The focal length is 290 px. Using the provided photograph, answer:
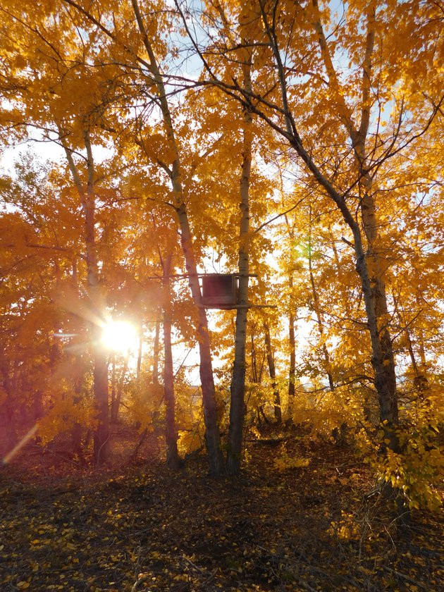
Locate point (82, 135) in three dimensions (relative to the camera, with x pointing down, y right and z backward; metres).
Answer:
(-3.43, -2.98, -6.27)

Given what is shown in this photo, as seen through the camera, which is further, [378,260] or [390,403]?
[378,260]

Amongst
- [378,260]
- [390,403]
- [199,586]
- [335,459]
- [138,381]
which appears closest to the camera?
[199,586]

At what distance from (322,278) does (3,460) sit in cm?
1052

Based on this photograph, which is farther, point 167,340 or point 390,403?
point 167,340

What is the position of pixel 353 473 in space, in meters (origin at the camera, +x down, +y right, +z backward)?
(3.73, 2.76, -6.14)

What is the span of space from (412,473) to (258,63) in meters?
4.64

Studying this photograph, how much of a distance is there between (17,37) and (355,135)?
7.17 metres

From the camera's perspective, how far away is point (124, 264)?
7832 mm

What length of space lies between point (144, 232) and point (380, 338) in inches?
213

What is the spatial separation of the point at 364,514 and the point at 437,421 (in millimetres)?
1786

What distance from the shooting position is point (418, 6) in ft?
9.04

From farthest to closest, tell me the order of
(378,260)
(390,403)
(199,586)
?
(378,260) > (390,403) > (199,586)

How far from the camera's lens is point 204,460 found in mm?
7023

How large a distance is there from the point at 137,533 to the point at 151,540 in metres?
0.29

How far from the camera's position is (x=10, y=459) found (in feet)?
29.2

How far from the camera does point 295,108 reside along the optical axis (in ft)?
13.3

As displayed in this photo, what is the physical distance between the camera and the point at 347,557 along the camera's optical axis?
3424 mm

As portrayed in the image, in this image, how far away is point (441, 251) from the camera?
421 cm

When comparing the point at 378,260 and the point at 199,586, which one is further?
the point at 378,260

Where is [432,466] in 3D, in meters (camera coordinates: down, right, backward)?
(2.05, 2.54, -3.53)

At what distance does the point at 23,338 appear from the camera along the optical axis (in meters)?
7.43

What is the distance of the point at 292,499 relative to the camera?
5.24 metres
